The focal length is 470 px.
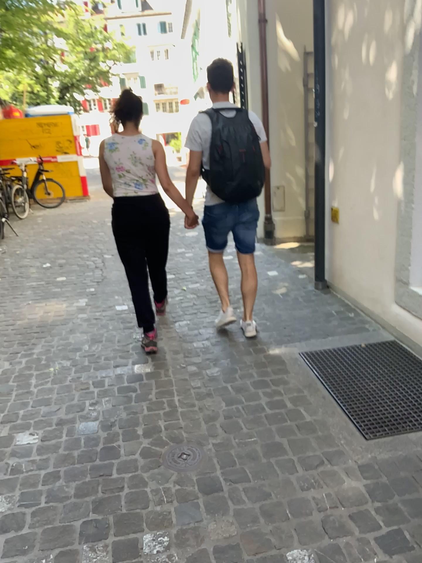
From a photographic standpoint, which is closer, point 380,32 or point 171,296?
point 380,32

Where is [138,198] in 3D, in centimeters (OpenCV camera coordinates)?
(-47, -52, 302)

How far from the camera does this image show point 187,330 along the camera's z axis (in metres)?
3.53

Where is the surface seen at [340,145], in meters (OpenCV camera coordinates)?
(0.97, -1.01, 3.56)

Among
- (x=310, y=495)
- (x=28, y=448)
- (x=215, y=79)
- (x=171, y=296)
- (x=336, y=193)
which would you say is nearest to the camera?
(x=310, y=495)

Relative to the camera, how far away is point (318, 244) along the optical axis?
13.3 feet

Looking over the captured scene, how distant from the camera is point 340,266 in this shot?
3.84 meters

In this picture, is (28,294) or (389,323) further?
(28,294)

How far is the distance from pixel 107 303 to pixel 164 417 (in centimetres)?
192

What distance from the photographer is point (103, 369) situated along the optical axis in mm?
2945

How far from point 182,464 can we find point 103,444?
41 cm

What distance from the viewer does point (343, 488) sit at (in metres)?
1.87

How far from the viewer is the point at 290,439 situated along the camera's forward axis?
2.18 m

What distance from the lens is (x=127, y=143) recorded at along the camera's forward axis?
2969 mm

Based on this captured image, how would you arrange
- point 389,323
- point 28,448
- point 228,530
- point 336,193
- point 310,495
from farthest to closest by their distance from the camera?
point 336,193 → point 389,323 → point 28,448 → point 310,495 → point 228,530

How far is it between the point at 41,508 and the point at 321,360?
173cm

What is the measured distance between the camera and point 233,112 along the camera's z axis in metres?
2.82

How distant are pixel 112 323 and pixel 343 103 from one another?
2386 millimetres

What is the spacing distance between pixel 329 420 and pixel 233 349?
3.22ft

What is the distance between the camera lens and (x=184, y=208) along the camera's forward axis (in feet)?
9.84

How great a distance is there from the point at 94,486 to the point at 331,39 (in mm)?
3327

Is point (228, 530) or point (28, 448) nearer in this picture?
point (228, 530)

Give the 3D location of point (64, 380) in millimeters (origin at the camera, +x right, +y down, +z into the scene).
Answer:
(-885, 601, 2822)
